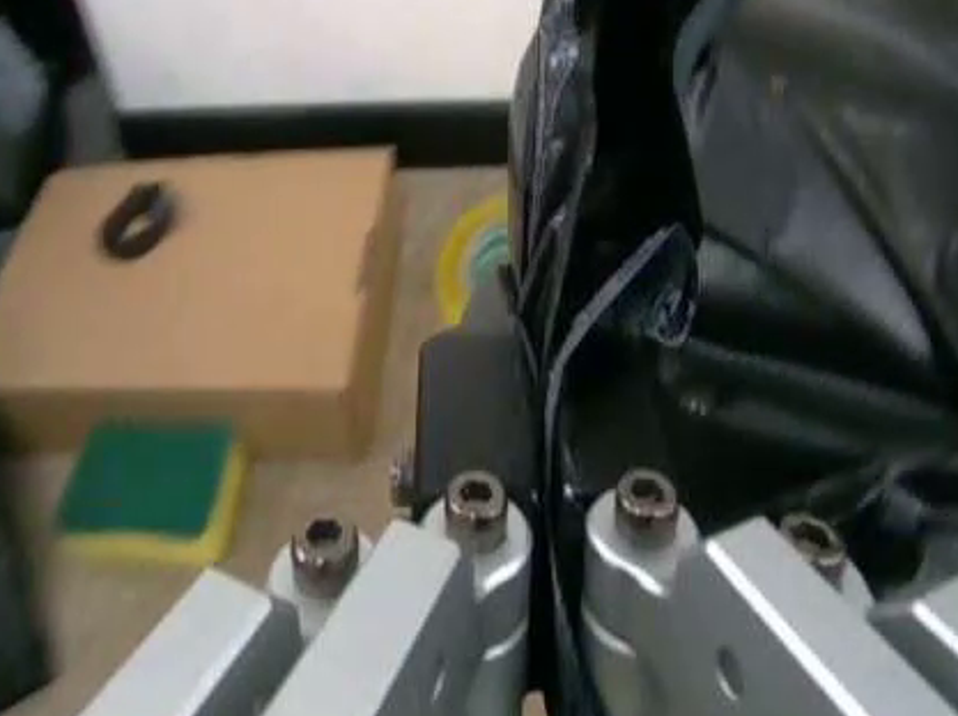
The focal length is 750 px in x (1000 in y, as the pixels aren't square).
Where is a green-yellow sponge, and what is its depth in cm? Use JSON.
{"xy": [155, 489], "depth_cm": 47.4}
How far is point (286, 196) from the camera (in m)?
0.574
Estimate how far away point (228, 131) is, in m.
0.682
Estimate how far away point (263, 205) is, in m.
0.573
